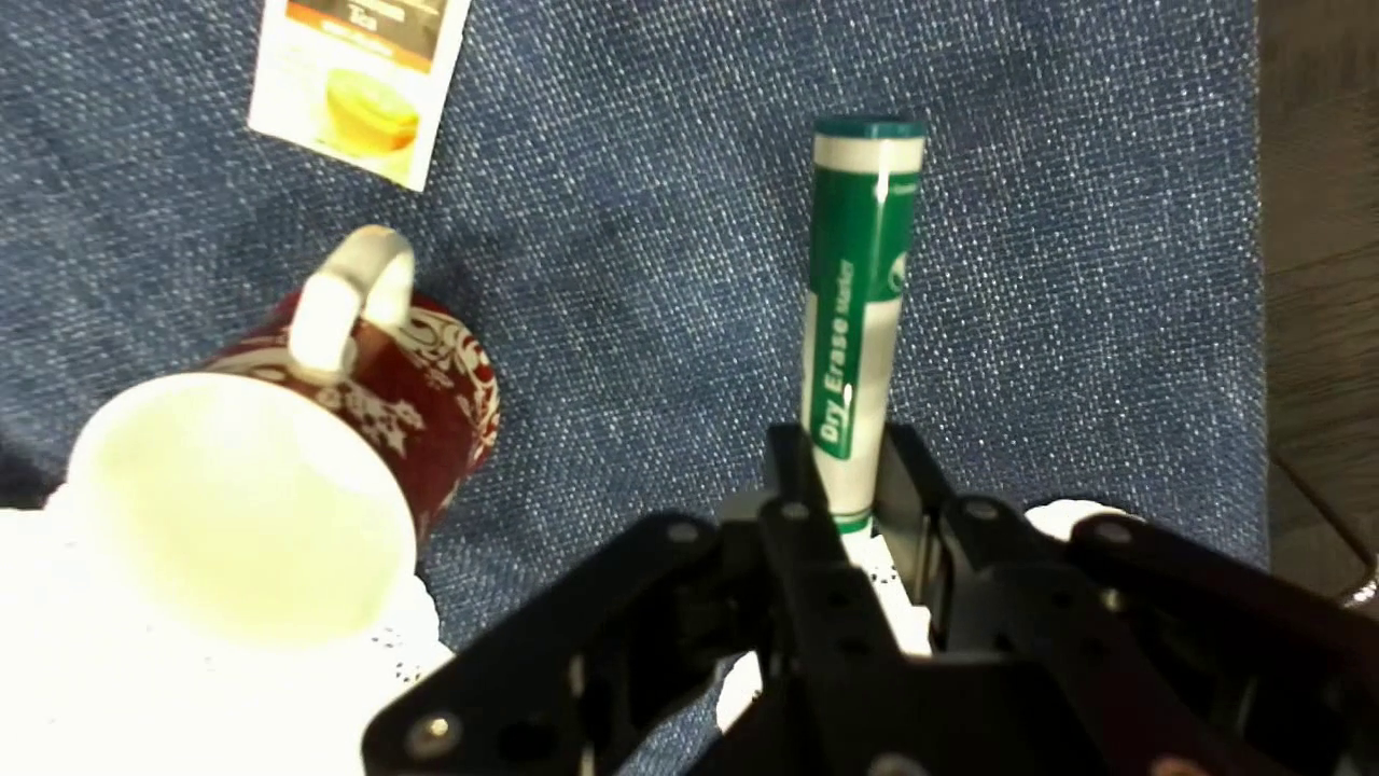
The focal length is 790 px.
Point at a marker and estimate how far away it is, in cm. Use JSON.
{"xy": [868, 149], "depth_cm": 14.1}
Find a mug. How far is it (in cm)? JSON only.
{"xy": [270, 467], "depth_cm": 24.0}
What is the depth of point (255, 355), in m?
0.21
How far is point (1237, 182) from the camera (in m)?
0.26
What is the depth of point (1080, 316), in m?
0.28
